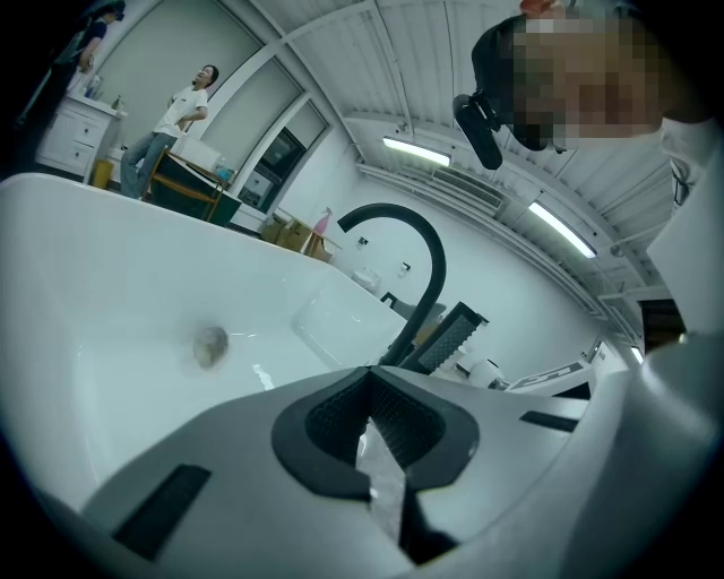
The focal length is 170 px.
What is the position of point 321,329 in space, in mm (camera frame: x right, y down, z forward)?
(-260, 261, 1033)

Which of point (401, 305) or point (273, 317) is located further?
point (401, 305)

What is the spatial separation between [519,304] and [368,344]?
3217mm

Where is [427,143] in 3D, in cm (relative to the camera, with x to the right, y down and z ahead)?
(100.4, -229.8, 213.5)

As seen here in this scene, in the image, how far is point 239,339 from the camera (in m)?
0.673

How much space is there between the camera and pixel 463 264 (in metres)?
2.934

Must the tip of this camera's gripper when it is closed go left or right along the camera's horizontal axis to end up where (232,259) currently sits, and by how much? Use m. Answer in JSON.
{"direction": "left", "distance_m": 0.512}

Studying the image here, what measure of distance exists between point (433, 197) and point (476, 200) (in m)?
0.801

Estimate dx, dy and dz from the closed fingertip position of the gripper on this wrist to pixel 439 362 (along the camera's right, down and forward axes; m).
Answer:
(0.065, 0.019, 0.039)

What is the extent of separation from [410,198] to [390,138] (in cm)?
141.1

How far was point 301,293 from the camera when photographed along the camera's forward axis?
1.007m

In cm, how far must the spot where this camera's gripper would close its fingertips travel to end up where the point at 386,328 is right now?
94.2

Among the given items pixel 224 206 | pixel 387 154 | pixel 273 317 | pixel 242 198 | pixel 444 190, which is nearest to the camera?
pixel 273 317

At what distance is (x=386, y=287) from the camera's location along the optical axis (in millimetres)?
3451

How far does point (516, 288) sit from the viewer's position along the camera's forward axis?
2.539 metres

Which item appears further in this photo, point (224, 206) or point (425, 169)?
point (425, 169)

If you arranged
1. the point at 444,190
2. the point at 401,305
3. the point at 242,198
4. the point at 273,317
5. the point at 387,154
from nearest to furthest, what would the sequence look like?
the point at 273,317, the point at 401,305, the point at 242,198, the point at 444,190, the point at 387,154

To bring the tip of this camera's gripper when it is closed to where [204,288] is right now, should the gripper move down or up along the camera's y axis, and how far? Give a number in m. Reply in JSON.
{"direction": "up", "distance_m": 0.050}

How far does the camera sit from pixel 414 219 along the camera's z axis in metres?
0.265

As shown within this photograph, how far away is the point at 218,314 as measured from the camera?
1.887 feet

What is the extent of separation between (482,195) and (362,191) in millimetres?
2601

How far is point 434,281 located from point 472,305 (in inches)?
126.01

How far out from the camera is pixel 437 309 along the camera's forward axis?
1208 millimetres

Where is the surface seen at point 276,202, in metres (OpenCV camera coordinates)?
(-1.545, -1.514, 2.669)

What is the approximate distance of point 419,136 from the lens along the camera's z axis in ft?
6.789

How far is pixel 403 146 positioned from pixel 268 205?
98.16 inches

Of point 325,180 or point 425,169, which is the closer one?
point 425,169
